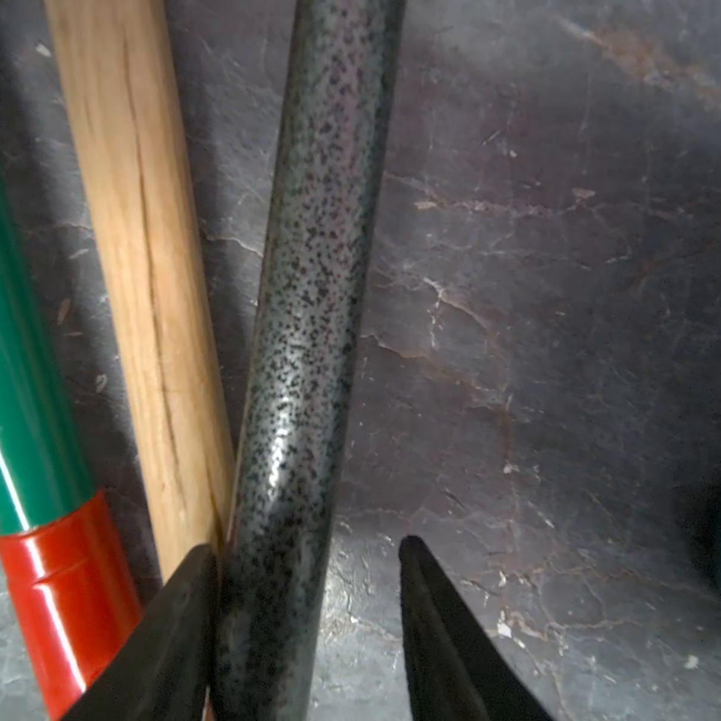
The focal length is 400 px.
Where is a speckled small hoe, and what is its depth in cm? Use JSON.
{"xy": [345, 36], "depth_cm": 7.5}
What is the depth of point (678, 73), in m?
0.119
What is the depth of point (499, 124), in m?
0.118
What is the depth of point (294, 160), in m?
0.078
